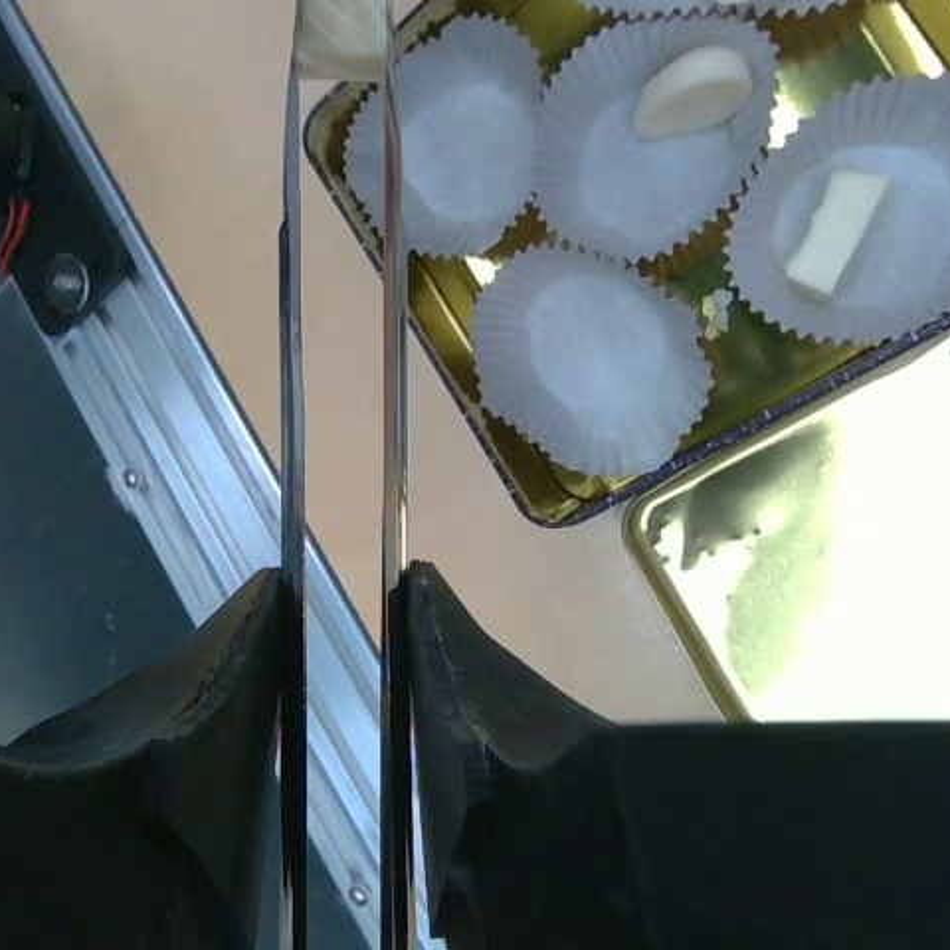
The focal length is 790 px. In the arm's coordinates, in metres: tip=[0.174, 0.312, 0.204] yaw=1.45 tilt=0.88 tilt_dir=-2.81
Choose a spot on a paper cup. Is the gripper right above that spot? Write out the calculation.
Paper cup: at (594, 367)
Where the gripper would land: (539, 498)
Error right in the picture ≈ 0.013 m
Error up in the picture ≈ 0.044 m
Picture right, in the arm's axes = (cos(yaw), sin(yaw)) = (cos(1.45), sin(1.45)) = (0.121, 0.993)
Picture up, in the arm's axes = (-sin(yaw), cos(yaw)) = (-0.993, 0.121)
Move = error right × picture right + error up × picture up = 0.013 × (0.121, 0.993) + 0.044 × (-0.993, 0.121) = (-0.042, 0.018) m
Goal = tip + move = (0.174, 0.312) + (-0.042, 0.018) = (0.132, 0.330) m
Length of the move = √((-0.042)² + 0.018²) = 0.046 m
Lined up (within 0.02 m)? 0.046 ≥ 0.02, so no
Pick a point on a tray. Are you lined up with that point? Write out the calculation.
Tray: at (770, 375)
Where the gripper would land: (539, 498)
Error right in the picture ≈ 0.069 m
Error up in the picture ≈ 0.041 m
Picture right, in the arm's axes = (cos(yaw), sin(yaw)) = (cos(1.45), sin(1.45)) = (0.121, 0.993)
Picture up, in the arm's axes = (-sin(yaw), cos(yaw)) = (-0.993, 0.121)
Move = error right × picture right + error up × picture up = 0.069 × (0.121, 0.993) + 0.041 × (-0.993, 0.121) = (-0.032, 0.073) m
Goal = tip + move = (0.174, 0.312) + (-0.032, 0.073) = (0.142, 0.385) m
Length of the move = √((-0.032)² + 0.073²) = 0.080 m
Lined up (within 0.02 m)? 0.080 ≥ 0.02, so no
